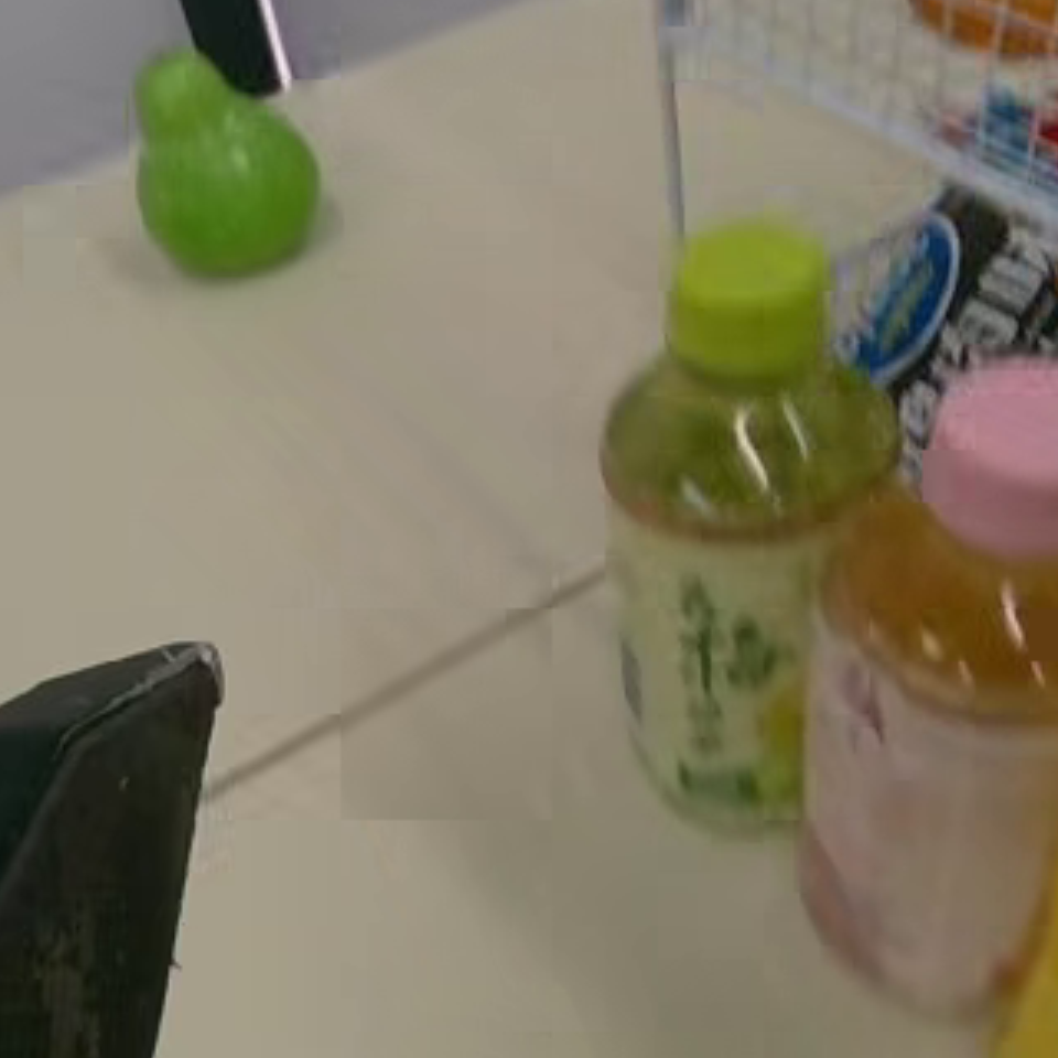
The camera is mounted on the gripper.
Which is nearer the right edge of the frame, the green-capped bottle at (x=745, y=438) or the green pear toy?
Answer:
the green-capped bottle
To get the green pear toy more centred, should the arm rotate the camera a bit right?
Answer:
no
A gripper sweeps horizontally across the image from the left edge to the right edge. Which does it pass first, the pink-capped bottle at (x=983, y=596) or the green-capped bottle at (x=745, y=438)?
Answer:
the green-capped bottle
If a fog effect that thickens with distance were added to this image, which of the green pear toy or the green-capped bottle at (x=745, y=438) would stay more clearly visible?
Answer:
the green-capped bottle
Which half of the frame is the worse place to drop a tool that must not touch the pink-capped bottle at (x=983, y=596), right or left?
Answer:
right
